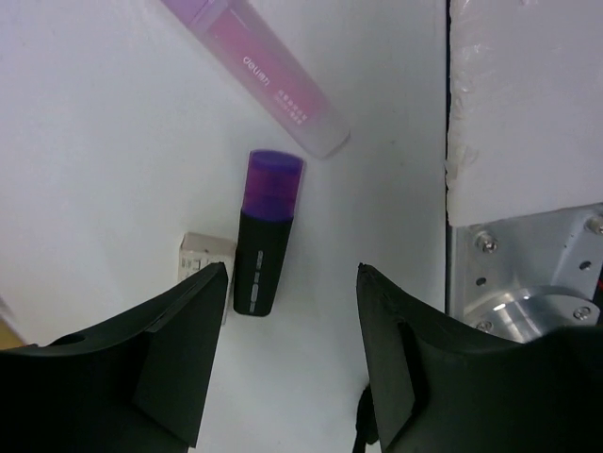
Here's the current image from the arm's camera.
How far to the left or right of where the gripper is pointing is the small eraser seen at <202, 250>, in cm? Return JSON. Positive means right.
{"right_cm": -4.9}
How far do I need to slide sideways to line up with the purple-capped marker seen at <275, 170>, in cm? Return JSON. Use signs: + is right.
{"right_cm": -0.7}
